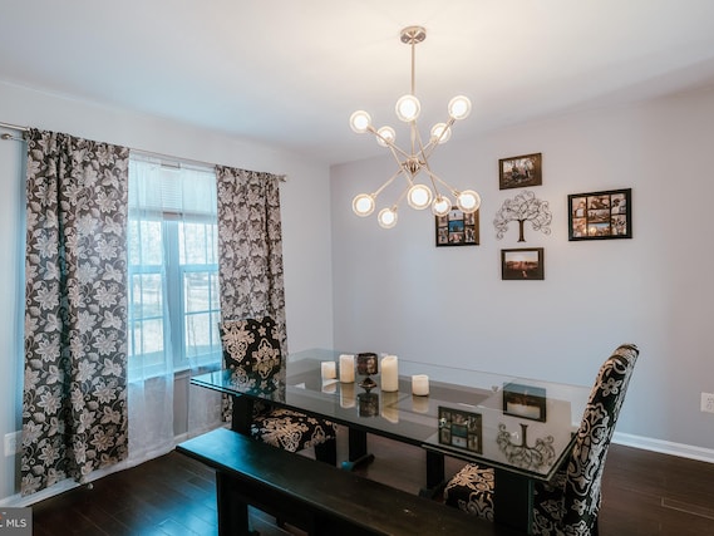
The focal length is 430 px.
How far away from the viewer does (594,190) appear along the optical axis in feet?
10.5

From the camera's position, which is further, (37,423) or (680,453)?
(680,453)

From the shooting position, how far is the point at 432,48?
220 centimetres

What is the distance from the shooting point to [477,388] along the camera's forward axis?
2268mm

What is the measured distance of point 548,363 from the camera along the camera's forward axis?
11.2ft

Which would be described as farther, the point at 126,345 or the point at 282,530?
the point at 126,345

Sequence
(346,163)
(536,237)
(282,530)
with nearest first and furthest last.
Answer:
(282,530)
(536,237)
(346,163)

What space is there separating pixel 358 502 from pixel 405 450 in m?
1.54

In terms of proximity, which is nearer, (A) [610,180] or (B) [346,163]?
(A) [610,180]

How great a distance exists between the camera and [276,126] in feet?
11.0

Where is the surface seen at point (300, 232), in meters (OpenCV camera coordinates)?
(-0.56, -0.35, 4.30)

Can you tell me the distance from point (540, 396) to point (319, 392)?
1.09 meters

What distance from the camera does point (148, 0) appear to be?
1.75m

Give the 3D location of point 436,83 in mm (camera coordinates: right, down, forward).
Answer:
(472, -1106, 2618)

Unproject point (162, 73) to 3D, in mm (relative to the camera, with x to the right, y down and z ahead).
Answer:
(-1086, -1084, 2397)

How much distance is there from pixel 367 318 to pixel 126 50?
3.04 m

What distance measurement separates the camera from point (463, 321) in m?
3.79

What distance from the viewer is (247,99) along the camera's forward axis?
281 cm

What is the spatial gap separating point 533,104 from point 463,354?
2046mm

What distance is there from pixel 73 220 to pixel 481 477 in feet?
8.63

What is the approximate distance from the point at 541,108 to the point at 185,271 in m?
2.88

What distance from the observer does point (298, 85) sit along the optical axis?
2.61 meters

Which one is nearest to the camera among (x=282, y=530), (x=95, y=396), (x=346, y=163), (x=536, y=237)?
(x=282, y=530)
